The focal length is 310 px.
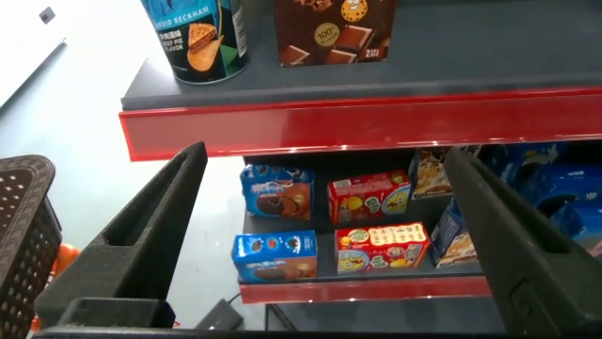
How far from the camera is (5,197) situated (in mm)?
302

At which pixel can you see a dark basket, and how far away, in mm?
(19, 235), 248 mm

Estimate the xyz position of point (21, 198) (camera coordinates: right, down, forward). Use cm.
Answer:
(-27.6, 2.5, 29.9)

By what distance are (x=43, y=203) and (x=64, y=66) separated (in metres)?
2.208

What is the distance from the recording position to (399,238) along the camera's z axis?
510 millimetres

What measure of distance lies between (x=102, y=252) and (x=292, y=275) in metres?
0.496

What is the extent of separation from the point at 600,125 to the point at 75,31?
2.831m

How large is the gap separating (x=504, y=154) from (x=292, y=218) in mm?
434

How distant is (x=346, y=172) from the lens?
651 millimetres

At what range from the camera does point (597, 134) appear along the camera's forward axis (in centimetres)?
23.8

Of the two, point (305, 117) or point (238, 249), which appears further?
point (238, 249)

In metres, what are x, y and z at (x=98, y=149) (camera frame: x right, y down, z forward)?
(-1.007, -0.117, 1.512)

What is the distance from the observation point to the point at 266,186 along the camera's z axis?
59.1 centimetres

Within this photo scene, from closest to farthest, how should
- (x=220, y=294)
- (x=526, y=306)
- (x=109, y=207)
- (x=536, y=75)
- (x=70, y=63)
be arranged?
(x=526, y=306) → (x=536, y=75) → (x=220, y=294) → (x=109, y=207) → (x=70, y=63)

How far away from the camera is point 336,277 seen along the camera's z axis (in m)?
0.547

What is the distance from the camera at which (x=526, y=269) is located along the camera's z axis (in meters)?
0.080

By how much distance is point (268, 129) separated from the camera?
249mm

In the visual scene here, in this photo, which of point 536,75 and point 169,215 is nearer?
point 169,215
